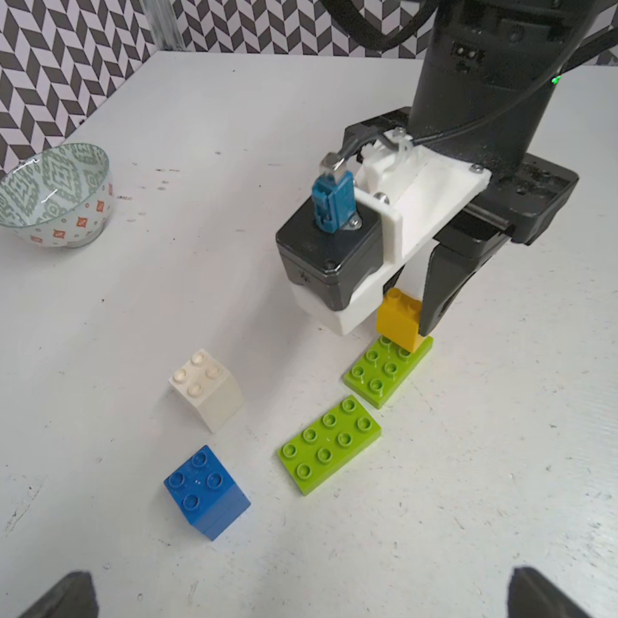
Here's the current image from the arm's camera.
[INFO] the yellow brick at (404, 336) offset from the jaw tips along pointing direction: 7 in.
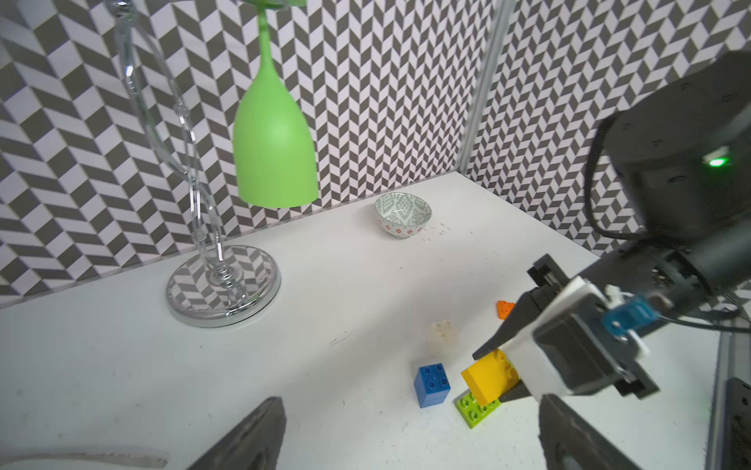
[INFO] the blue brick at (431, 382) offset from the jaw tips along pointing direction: 6 in.
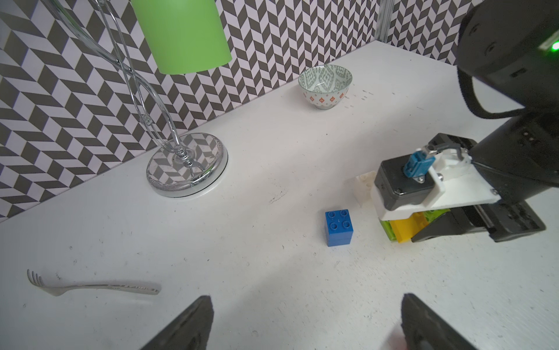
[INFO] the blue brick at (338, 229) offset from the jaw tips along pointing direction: 5 in.
